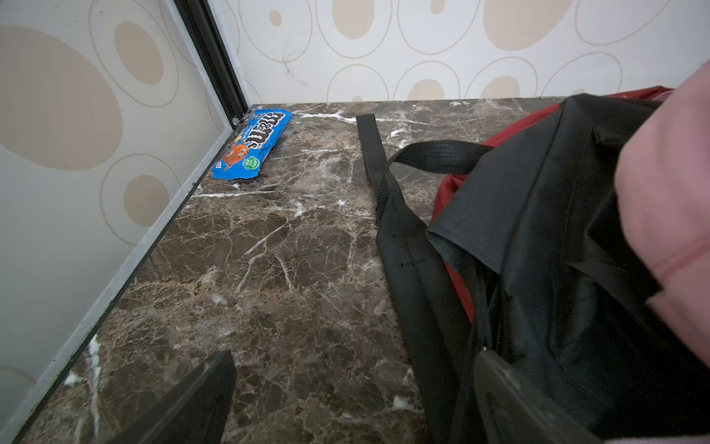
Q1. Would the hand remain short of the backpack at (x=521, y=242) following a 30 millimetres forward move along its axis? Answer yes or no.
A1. Yes

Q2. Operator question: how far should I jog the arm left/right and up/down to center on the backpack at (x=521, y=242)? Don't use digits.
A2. Right ninety-three millimetres and up sixteen millimetres

